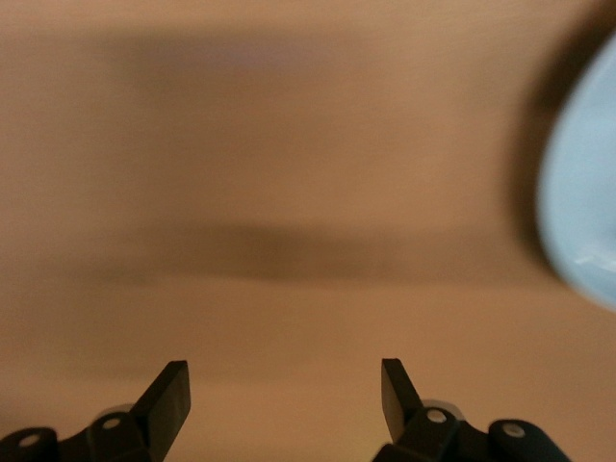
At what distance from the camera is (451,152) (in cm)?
19.4

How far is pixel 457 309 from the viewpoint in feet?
0.805

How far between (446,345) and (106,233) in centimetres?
23.7

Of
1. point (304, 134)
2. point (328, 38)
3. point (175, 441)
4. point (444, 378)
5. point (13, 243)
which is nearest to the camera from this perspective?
point (328, 38)

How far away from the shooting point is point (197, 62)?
179mm

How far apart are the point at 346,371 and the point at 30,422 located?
287 millimetres

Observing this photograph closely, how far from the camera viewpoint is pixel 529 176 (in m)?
0.198

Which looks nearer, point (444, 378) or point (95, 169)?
point (95, 169)

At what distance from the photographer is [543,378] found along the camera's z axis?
0.899 ft

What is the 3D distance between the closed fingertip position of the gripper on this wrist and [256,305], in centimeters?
9.2

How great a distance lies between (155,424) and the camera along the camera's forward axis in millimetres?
117

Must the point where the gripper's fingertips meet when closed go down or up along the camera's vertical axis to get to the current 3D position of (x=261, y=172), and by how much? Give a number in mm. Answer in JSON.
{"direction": "up", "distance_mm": 93}

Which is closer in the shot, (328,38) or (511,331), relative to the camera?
(328,38)

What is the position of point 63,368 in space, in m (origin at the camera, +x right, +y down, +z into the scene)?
(-0.196, 0.107, 0.292)

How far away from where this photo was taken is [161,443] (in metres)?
0.121

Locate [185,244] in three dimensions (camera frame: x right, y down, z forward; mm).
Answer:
(-77, 8, 230)

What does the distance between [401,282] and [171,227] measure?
0.146 metres

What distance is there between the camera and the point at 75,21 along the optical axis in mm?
173

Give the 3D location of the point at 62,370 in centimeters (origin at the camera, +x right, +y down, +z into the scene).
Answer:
(-19.7, 10.9, 29.3)

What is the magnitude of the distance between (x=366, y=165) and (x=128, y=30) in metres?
0.132

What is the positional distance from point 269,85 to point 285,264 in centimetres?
10.6

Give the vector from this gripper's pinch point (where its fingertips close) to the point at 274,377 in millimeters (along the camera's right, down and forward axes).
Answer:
(-16, 52, 122)

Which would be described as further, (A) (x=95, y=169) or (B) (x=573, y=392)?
(B) (x=573, y=392)

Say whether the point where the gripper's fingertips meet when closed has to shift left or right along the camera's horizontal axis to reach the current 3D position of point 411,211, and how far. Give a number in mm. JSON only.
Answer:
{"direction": "right", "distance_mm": 68}

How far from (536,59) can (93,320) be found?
0.311 metres

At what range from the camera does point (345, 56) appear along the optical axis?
175 mm

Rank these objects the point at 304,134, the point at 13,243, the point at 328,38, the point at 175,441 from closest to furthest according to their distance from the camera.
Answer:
the point at 328,38, the point at 304,134, the point at 13,243, the point at 175,441
